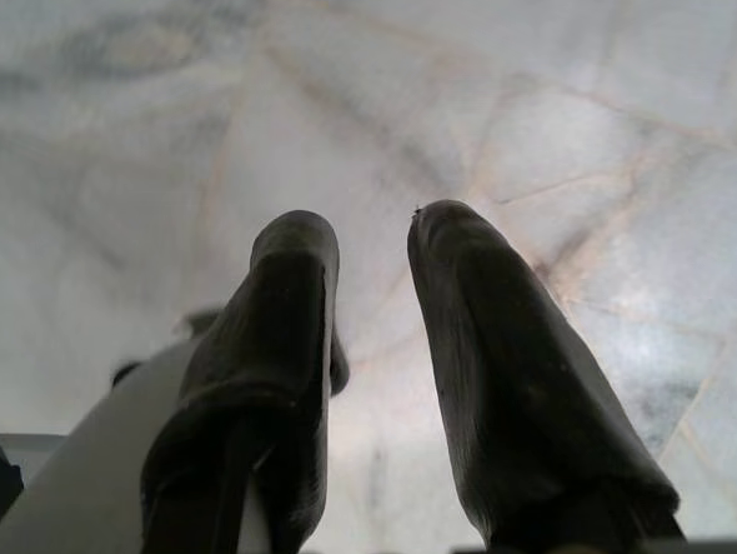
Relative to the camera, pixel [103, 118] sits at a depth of 60.2 cm.
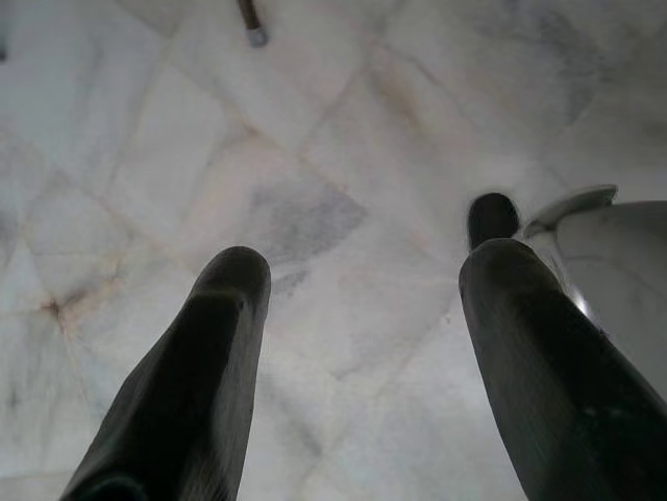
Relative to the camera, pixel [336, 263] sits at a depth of 62.2 cm.
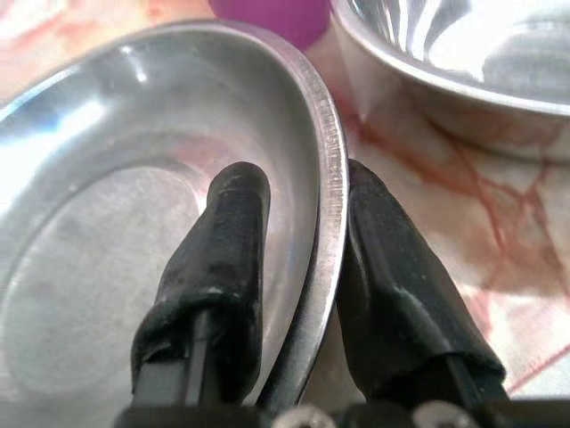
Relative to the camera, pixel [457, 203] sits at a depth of 11.0 cm.
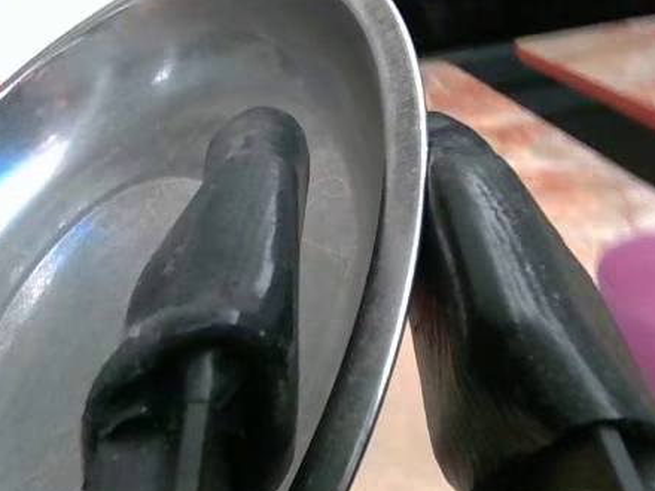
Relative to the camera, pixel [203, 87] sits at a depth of 17.2 cm.
